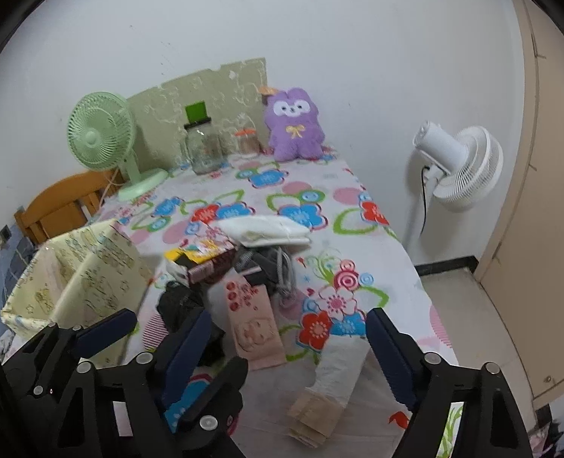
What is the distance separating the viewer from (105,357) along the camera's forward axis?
6.04 inches

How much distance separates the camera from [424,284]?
1040 millimetres

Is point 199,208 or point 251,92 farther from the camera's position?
point 251,92

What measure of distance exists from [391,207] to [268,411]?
0.83 metres

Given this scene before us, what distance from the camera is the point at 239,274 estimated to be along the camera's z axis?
8.78 inches

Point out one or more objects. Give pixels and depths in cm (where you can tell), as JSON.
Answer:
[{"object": "white floor fan", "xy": [460, 168], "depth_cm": 49.5}, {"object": "yellow patterned fabric bin", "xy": [82, 269]}, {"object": "wooden chair", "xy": [60, 205]}, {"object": "white-and-tan sock", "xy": [335, 375], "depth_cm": 14.4}, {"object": "crumpled black cloth", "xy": [177, 303], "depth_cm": 19.1}, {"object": "folded white cloth", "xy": [267, 230], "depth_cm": 24.3}]

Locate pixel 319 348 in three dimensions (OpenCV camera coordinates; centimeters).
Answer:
(3.2, 10.3, 18.0)

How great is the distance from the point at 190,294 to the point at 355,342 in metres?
0.15

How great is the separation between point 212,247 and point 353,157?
0.59 metres

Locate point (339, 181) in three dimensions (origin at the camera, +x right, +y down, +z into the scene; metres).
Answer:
(0.111, -0.093, 0.435)

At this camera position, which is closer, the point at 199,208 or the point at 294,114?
the point at 199,208

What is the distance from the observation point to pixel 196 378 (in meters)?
0.17

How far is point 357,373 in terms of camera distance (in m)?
0.14

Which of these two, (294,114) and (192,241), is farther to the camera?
(294,114)

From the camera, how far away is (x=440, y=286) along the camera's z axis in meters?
1.00

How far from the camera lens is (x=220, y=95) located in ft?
1.91

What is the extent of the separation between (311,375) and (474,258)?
1384 mm

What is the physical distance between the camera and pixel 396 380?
67 millimetres
